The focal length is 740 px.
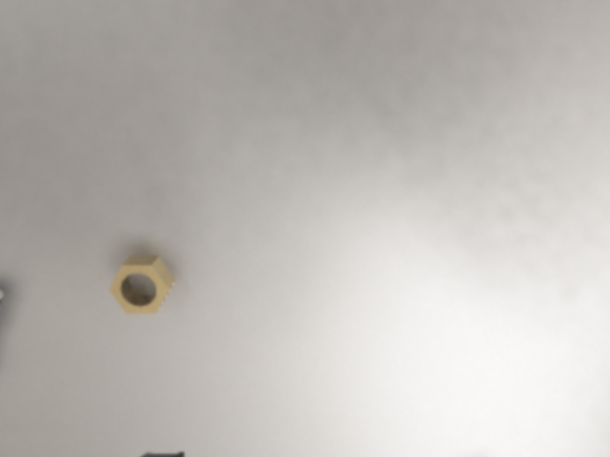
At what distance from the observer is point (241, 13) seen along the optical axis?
171 millimetres

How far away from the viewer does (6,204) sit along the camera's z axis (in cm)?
19.0

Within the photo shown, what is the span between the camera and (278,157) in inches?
7.10

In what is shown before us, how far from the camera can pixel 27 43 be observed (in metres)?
0.177

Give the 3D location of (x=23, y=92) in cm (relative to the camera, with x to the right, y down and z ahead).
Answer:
(-6.6, -3.2, 18.1)

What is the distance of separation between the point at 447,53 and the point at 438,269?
54 millimetres

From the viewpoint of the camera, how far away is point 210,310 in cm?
19.4

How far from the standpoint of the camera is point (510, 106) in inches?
6.75

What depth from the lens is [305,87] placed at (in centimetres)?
17.4

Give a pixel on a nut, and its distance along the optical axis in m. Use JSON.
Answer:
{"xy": [134, 297], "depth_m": 0.192}

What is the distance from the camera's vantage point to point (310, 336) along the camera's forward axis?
0.194 metres

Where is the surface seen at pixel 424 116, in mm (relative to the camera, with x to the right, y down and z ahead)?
(29, -27, 174)
